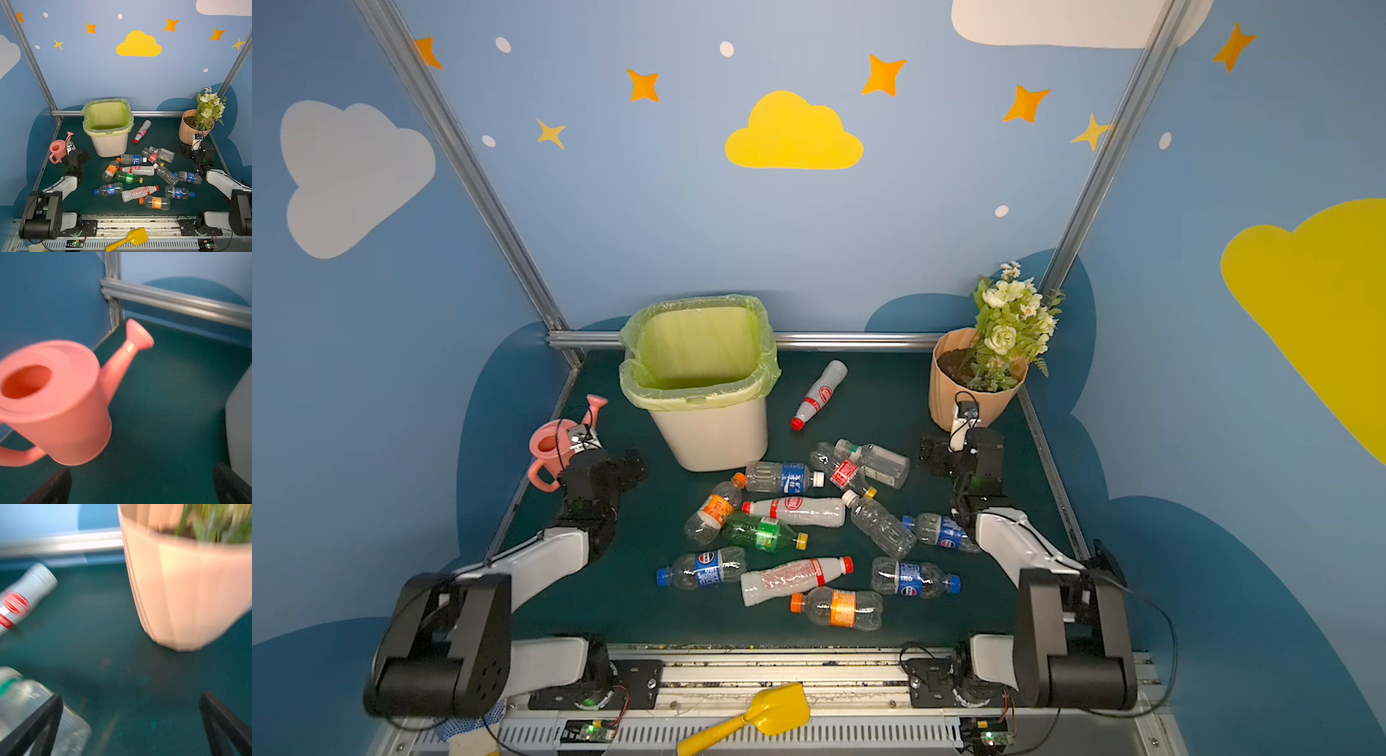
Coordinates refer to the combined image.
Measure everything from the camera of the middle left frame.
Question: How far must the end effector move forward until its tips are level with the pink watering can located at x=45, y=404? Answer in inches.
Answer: 1.2 in

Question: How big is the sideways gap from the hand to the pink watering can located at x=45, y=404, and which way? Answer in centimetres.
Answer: 7.0 cm left

